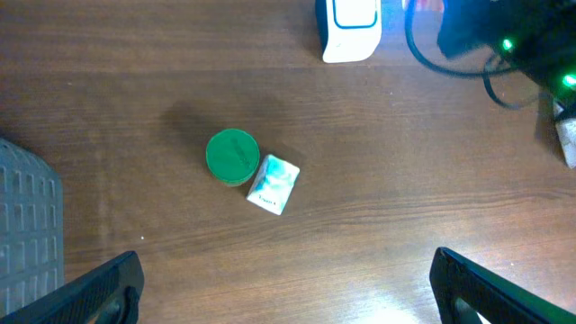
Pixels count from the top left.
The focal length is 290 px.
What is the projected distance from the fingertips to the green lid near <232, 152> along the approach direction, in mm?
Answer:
About 261 millimeters along the axis.
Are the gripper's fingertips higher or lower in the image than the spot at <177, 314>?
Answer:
The gripper's fingertips are higher in the image.
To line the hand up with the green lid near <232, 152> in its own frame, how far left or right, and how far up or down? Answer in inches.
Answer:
It's 2.7 inches left and 3.0 inches down.
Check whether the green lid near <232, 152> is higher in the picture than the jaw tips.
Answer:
Yes.
